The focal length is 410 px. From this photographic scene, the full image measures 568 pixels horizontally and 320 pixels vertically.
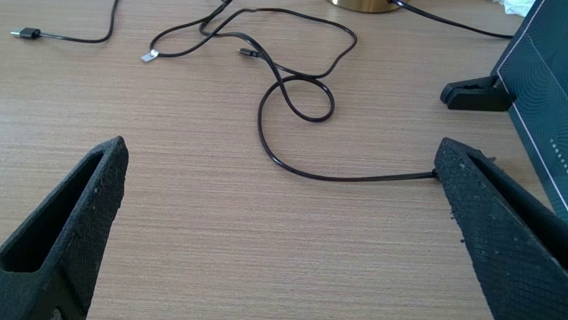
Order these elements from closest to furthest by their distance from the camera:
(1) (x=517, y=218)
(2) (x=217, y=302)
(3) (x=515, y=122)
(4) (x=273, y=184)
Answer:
1. (1) (x=517, y=218)
2. (2) (x=217, y=302)
3. (4) (x=273, y=184)
4. (3) (x=515, y=122)

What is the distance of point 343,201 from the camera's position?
1.095ft

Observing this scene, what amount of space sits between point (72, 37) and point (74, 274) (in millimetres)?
435

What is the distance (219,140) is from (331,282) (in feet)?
0.508

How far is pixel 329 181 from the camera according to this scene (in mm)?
342

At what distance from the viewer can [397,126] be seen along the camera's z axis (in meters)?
0.392

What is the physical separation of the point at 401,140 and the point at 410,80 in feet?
0.285

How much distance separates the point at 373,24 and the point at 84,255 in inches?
18.48

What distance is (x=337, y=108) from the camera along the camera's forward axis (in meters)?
0.399

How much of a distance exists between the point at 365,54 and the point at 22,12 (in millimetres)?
400

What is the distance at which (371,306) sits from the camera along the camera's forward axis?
0.283 meters

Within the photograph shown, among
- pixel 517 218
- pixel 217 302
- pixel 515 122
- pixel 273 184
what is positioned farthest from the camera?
pixel 515 122

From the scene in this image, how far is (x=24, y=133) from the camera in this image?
0.345 m

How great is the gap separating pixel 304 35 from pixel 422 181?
0.217 meters

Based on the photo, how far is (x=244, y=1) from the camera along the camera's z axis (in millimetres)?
503

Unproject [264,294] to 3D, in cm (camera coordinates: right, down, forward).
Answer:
(-1.3, 9.3, 27.9)

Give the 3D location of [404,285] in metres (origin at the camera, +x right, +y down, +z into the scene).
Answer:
(0.085, 0.089, 0.296)

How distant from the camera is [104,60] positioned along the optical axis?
0.415 m

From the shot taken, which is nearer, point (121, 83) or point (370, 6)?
point (121, 83)

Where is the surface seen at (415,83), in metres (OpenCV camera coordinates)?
(0.135, -0.079, 0.432)

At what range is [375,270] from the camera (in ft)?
0.984

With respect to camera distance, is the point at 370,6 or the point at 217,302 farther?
the point at 370,6

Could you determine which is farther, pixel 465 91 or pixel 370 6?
pixel 370 6
